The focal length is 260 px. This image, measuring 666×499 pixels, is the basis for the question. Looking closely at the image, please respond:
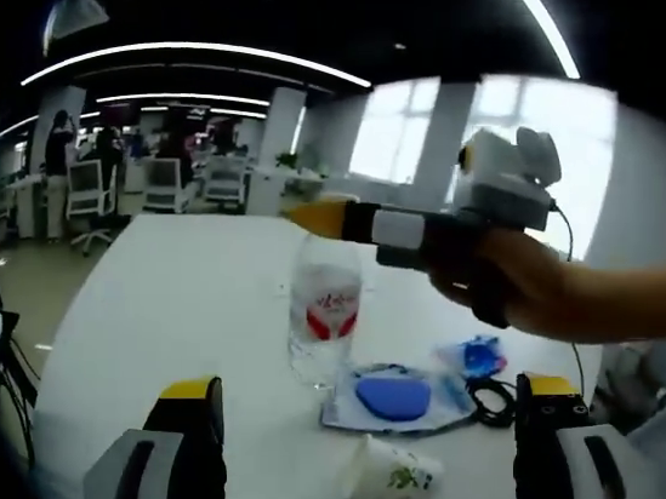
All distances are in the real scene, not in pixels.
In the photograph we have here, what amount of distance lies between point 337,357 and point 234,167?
3.02 meters

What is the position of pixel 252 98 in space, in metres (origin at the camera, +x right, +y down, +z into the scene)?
(-1.890, -3.428, 4.938)

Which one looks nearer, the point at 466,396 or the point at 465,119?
the point at 466,396

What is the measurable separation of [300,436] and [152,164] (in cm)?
258.1

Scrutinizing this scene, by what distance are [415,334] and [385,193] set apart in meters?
2.45

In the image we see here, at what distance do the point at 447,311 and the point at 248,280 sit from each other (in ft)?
1.55

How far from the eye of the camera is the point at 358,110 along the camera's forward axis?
436.1cm

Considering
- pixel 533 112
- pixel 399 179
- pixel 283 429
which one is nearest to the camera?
pixel 283 429

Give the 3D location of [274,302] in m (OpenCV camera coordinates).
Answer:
(-0.114, 0.100, 0.485)

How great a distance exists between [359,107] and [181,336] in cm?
493.1

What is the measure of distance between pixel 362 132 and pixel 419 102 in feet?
4.31

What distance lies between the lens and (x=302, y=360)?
0.715 ft

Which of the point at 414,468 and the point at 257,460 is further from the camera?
the point at 257,460

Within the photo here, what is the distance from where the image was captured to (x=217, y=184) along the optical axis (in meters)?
2.74

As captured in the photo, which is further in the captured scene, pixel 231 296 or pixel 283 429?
pixel 231 296

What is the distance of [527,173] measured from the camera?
130mm

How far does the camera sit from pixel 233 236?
2.538 ft

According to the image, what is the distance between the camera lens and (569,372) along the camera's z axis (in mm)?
364

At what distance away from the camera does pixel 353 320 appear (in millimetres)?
206

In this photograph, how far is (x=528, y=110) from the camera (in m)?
1.84

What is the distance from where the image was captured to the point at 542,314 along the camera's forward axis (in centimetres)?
13.4

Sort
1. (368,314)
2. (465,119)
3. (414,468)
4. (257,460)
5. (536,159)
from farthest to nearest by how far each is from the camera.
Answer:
(465,119), (368,314), (257,460), (414,468), (536,159)

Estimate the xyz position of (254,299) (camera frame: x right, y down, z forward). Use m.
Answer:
(-0.153, 0.094, 0.476)
